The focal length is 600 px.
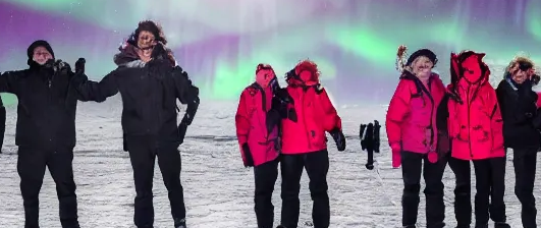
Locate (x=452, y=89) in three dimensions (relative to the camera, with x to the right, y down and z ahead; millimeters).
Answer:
(2138, -289, 6753)

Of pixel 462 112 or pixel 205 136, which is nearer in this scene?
pixel 462 112

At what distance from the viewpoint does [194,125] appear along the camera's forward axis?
116ft

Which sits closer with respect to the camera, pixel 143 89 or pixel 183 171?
pixel 143 89

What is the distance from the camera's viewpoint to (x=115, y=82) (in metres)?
7.05

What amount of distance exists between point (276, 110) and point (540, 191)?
6701mm

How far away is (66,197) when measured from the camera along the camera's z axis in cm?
703

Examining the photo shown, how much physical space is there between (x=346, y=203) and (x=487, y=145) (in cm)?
371

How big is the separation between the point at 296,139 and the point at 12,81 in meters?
3.14

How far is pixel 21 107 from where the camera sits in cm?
688

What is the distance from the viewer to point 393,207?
30.4 feet

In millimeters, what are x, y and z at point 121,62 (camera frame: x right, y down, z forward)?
(-1643, -590, 7123)

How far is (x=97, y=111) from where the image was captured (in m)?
64.9

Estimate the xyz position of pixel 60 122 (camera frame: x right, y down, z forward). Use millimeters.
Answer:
(-2212, 86, 6894)

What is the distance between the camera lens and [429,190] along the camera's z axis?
677 centimetres

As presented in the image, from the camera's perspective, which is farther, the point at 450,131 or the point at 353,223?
the point at 353,223

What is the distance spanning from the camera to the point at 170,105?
23.2ft

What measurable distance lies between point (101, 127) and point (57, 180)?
93.6 ft

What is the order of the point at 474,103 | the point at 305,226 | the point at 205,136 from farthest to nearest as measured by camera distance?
the point at 205,136, the point at 305,226, the point at 474,103

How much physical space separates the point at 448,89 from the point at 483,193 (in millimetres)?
1297

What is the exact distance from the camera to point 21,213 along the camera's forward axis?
9.32m

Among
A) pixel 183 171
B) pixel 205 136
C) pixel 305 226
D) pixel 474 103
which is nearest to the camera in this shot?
pixel 474 103

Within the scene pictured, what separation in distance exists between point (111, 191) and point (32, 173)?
5037mm
